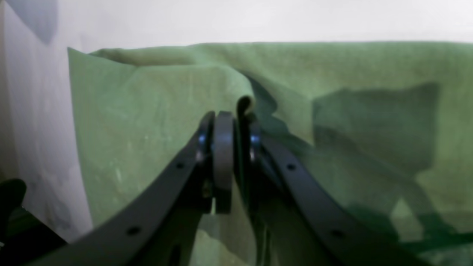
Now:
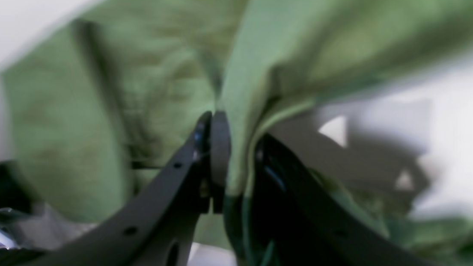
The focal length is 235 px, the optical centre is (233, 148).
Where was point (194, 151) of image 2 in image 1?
on the gripper
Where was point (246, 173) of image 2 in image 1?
moved
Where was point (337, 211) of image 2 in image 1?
on the gripper
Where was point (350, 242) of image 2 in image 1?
on the gripper
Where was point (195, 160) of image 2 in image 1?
on the gripper
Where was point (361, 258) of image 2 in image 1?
on the gripper
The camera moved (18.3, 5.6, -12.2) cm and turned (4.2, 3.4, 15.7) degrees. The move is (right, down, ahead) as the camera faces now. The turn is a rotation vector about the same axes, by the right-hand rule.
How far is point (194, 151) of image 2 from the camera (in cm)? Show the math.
In image 1: it moves with the camera, so can't triangulate
Estimated depth ≈ 8.9 cm
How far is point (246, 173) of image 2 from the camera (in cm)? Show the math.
In image 1: it moved, so can't triangulate
Estimated depth ≈ 9.2 cm
